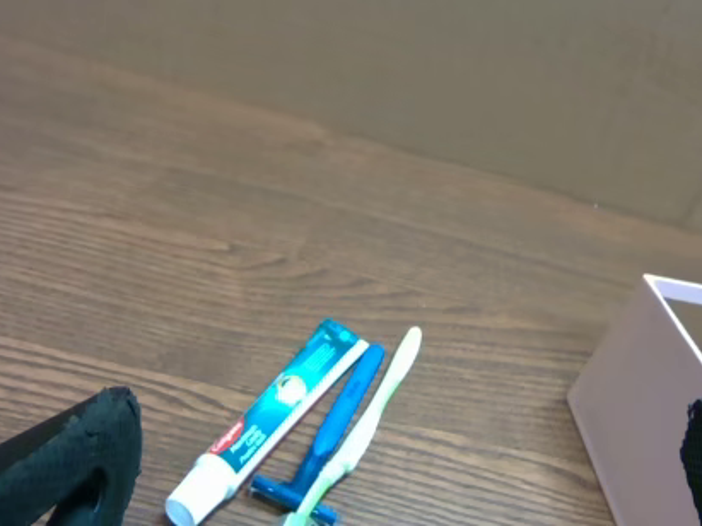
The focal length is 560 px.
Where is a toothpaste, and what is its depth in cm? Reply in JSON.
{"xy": [333, 349], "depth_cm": 31.7}
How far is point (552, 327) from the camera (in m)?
0.417
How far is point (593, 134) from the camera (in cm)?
60.1
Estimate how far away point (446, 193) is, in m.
0.551
